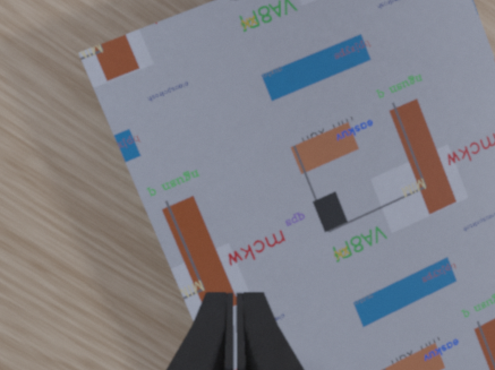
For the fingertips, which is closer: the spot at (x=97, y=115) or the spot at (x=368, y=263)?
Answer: the spot at (x=368, y=263)
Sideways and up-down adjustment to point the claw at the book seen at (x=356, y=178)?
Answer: right: 1.7 in, up: 1.4 in
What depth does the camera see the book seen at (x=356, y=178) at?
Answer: 7.0 in
